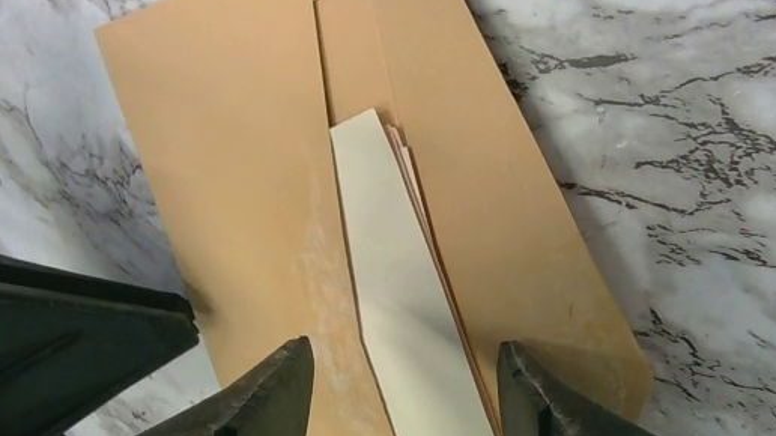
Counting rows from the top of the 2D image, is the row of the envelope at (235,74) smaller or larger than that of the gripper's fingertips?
The row number is smaller for the envelope at (235,74).
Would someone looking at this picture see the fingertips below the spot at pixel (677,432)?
No.
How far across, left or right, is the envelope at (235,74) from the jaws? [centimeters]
5.0 cm to the left.
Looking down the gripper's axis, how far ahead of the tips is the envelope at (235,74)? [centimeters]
7.7 cm along the approach axis.
